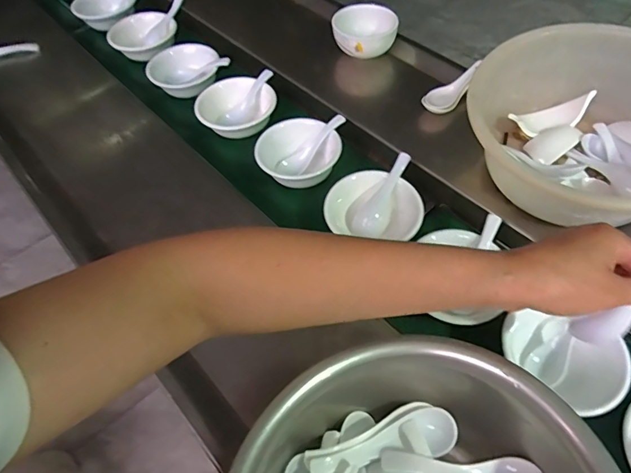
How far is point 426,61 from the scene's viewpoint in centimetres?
72.4

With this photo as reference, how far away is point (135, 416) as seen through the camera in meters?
1.30

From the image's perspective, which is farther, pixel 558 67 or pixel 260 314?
pixel 558 67

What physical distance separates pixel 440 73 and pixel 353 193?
1.062ft

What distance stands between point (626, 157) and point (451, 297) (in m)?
0.38

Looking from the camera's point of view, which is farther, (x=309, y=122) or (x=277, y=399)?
(x=309, y=122)

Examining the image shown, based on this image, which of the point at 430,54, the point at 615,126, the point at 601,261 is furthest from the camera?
the point at 430,54

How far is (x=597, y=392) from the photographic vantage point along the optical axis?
39.2 centimetres

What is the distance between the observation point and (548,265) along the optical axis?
26.8cm

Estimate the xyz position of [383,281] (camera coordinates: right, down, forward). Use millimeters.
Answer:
(43, 29, 277)

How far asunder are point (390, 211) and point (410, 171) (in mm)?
56

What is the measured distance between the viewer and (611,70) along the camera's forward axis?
516 millimetres

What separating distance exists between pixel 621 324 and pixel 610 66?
1.189 ft

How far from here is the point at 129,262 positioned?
277 mm

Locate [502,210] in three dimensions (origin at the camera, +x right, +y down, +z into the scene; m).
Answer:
(0.233, -0.032, 0.536)

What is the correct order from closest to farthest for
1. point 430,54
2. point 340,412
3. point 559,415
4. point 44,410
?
1. point 44,410
2. point 559,415
3. point 340,412
4. point 430,54

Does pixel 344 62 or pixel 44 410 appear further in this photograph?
pixel 344 62

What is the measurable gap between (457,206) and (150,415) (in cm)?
112.9

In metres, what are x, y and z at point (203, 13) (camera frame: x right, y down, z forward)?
(-0.272, -0.548, 1.118)

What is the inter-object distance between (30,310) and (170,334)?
6.9 cm

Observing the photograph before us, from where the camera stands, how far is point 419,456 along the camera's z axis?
0.34 m

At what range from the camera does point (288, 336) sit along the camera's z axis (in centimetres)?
49.3

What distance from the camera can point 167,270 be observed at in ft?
0.91
